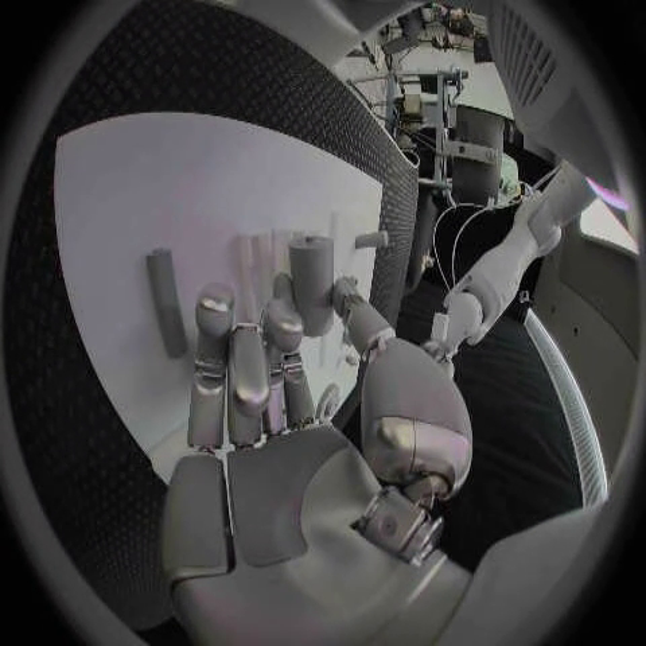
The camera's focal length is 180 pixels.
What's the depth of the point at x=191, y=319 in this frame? 104 millimeters.
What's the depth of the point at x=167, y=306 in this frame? 77 millimeters.
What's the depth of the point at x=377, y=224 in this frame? 303 millimeters.
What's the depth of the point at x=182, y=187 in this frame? 76 millimeters.
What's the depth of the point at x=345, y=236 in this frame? 220 millimeters.
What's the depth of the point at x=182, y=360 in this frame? 103 millimeters.
